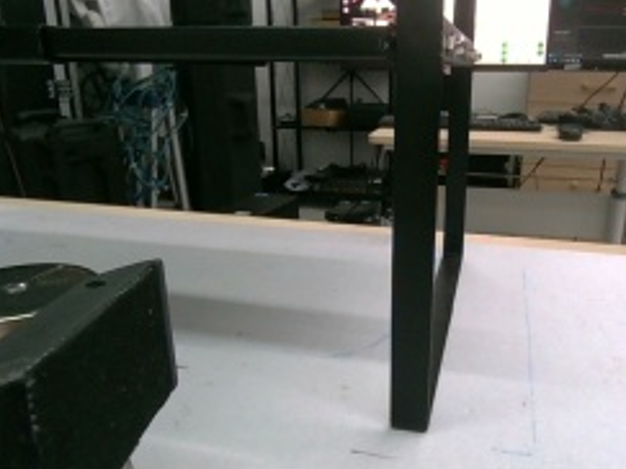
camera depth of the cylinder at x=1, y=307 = 14.5cm
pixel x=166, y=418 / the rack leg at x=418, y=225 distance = 13.0cm
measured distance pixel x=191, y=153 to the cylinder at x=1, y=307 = 253.2cm
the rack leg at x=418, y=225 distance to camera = 18.8cm
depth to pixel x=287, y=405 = 23.6cm
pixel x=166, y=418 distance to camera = 23.3cm
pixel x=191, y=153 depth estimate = 260.6cm
